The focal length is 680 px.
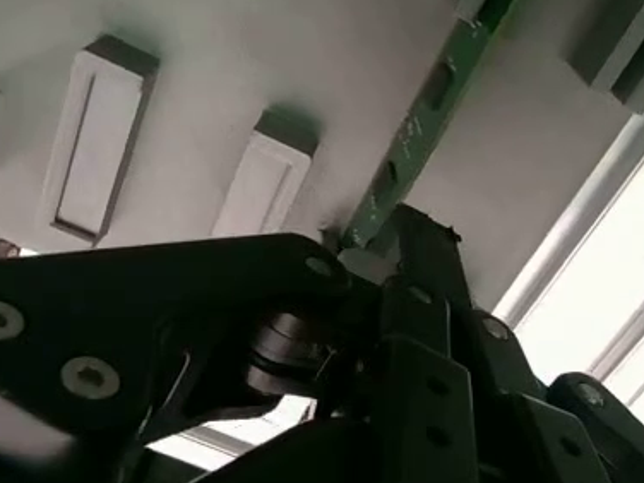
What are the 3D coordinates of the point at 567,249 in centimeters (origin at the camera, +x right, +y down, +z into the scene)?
(7.7, 0.2, 20.9)

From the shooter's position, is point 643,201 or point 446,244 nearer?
point 446,244

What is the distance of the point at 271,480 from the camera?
0.076m

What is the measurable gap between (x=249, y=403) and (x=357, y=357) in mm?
20

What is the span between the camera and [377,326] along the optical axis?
0.366 ft

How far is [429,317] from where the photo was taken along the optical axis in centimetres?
11.8

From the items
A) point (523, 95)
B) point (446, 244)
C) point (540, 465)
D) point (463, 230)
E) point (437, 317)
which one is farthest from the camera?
point (463, 230)

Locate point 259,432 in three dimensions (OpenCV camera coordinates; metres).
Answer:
(-0.024, 0.074, 0.261)

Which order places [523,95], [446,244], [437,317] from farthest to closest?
[523,95] → [446,244] → [437,317]

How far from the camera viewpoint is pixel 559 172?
0.623ft

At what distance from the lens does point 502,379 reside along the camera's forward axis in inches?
4.39

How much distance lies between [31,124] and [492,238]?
0.451 ft

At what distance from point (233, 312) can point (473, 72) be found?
89 mm

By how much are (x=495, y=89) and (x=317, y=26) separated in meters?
0.050

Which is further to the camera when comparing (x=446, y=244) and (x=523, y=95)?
(x=523, y=95)

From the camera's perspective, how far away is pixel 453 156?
19.1 cm

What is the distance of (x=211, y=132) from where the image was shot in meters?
0.195

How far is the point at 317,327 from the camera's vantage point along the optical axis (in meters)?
0.111

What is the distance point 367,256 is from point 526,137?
0.071m

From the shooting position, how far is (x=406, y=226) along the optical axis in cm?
15.7

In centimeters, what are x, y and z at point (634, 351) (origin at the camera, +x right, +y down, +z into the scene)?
(10.8, 3.8, 22.4)

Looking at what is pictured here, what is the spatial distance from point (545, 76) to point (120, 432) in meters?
0.148
